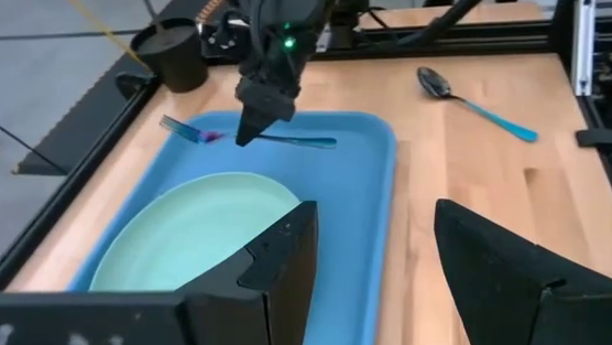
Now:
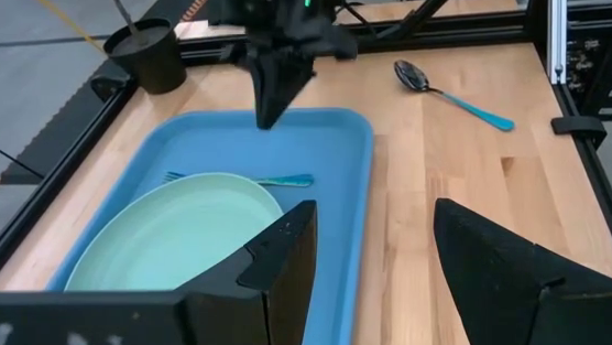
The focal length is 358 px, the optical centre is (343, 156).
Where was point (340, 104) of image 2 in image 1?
[362, 108]
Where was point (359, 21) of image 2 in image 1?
[380, 26]
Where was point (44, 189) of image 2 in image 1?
[69, 184]
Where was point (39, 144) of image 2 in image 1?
[56, 136]
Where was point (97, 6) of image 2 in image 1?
[116, 2]
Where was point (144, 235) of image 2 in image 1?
[167, 232]
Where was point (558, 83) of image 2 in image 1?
[583, 95]
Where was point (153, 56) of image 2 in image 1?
[178, 55]
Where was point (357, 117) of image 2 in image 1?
[378, 122]
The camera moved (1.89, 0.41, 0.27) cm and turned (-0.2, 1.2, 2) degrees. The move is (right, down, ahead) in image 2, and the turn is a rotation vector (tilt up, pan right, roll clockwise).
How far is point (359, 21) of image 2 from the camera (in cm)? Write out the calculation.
Match in image 1: (380, 26)
Lens distortion: small
Corrected for the turn = (380, 26) rotated by (0.2, -1.2, -2) degrees = (368, 24)
Parallax in x = 368 − 359 = 9 px, too small to triangulate
Depth by eye ≈ 69.7 cm
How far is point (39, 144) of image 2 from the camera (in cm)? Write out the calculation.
Match in image 1: (56, 136)
Lens distortion: small
Corrected for the turn = (56, 136) rotated by (0.2, -1.2, -2) degrees = (43, 145)
Parallax in x = 43 − 39 = 4 px, too small to triangulate
Depth by eye ≈ 201.7 cm
